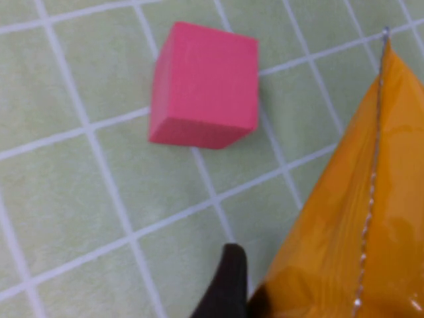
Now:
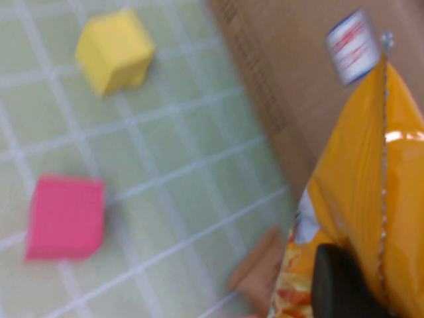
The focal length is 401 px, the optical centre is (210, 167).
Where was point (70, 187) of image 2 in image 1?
[216, 40]
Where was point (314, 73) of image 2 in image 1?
out of view
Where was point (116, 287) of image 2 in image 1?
[258, 190]
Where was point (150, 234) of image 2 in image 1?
[300, 126]
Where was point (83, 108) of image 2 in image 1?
out of view
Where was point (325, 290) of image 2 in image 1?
on the gripper
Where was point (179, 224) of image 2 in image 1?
[338, 117]
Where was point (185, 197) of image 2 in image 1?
[346, 82]
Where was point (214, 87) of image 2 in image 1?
out of view
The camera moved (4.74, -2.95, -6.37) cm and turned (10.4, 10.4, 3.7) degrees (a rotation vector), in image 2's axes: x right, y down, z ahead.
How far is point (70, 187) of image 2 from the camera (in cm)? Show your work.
In image 1: (216, 40)
Lens distortion: small
Corrected for the turn = (216, 40) rotated by (-10.4, -10.4, -3.7) degrees = (138, 118)
Disparity in y = 118 − 187 = -69 px
Pixels from centre = 118 − 167 = -49 px
Depth = (focal length × move down − pixels from centre × move ahead) ÷ disparity = (401 × (-2.95) − (-49) × (-6.37)) ÷ (-69) = (-1182.95 − 312.13) ÷ (-69) = -1495.08 ÷ (-69) = 21.7 cm
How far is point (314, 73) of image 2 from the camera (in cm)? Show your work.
In image 1: out of view, so can't triangulate
Depth by eye ≈ 30.8 cm
